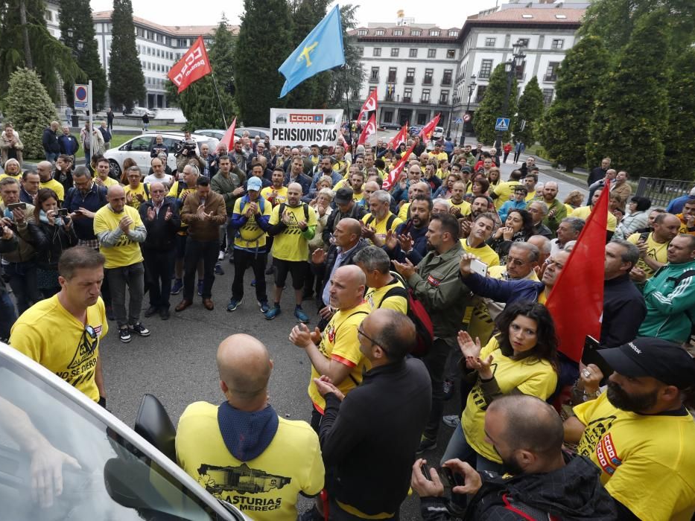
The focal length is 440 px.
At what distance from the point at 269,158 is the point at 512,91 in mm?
30583

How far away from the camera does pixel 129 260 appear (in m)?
5.09

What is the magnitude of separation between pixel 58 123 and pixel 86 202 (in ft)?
30.3

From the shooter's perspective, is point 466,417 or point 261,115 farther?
point 261,115

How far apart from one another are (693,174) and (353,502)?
2488 cm

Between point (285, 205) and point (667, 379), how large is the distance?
4792 mm

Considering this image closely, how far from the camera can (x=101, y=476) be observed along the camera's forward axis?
4.81 ft

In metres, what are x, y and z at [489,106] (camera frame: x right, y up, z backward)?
(11.33, 12.33, -35.42)

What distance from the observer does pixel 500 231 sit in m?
5.54

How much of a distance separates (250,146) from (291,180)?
213 inches

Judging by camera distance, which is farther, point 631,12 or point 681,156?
point 631,12

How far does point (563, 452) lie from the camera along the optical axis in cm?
178

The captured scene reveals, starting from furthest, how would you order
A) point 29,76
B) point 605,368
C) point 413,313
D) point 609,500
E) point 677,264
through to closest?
point 29,76 → point 677,264 → point 413,313 → point 605,368 → point 609,500

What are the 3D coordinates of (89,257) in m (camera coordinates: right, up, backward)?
(-1.56, 0.02, -2.65)

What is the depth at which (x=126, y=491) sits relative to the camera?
4.86 ft

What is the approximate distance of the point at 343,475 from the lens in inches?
87.9

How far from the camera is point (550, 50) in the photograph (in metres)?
59.8

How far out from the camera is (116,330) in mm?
5458

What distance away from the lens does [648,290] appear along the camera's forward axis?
4.35 m

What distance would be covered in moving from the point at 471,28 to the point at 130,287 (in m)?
69.3

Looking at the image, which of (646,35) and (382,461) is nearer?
(382,461)

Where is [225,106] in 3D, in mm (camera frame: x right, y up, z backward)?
(-8131, 10282, -29329)

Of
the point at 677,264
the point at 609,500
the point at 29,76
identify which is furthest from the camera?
the point at 29,76
